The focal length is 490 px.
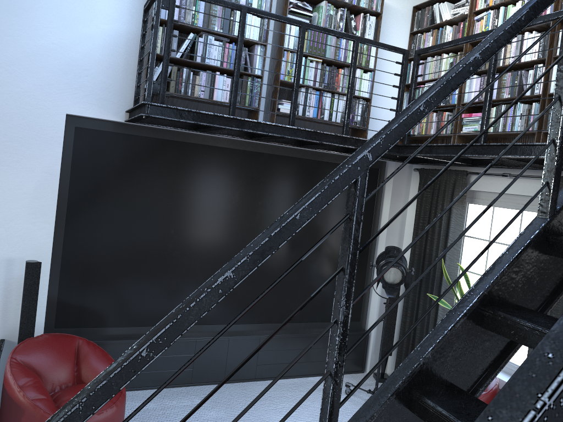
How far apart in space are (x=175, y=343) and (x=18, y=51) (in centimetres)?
287

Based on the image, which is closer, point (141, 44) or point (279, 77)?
point (141, 44)

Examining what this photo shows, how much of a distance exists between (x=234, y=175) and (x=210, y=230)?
585 mm

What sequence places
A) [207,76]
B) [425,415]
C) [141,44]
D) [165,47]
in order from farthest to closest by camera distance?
[207,76], [141,44], [165,47], [425,415]

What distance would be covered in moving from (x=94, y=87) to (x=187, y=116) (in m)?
1.11

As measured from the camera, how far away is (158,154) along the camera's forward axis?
4.48 meters

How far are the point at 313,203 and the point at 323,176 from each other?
4352 millimetres

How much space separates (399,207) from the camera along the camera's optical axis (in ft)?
18.1

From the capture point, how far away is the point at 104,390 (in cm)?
76

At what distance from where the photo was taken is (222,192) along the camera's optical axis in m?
4.76

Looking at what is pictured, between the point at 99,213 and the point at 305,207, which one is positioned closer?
the point at 305,207

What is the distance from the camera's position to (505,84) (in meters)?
4.18

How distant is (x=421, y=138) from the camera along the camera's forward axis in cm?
522

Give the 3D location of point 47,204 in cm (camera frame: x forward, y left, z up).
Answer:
(402, 193, -11)

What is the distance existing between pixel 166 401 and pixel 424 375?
3859 mm

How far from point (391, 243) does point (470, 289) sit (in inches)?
177

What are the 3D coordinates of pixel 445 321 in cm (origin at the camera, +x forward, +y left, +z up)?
(108, -36, -29)

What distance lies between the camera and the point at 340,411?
4.56 metres

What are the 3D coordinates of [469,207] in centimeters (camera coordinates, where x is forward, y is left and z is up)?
(494, -191, -17)

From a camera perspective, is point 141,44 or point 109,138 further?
point 109,138

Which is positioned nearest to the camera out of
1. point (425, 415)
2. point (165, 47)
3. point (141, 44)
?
point (425, 415)

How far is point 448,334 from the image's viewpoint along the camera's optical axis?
105cm

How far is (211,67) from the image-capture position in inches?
169
